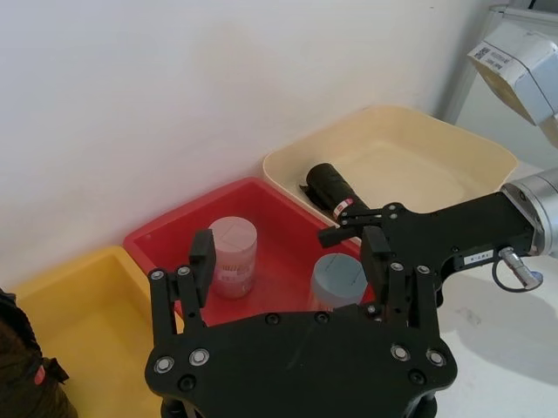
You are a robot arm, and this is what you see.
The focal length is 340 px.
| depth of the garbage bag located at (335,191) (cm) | 49.3 |
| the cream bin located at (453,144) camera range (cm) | 60.2 |
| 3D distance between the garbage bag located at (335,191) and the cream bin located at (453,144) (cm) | 26.9 |
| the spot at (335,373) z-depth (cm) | 9.8 |
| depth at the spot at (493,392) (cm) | 33.7 |
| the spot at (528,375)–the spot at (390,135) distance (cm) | 46.3 |
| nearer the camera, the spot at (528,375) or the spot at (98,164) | spot at (98,164) |
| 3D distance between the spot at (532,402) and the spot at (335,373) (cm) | 35.9 |
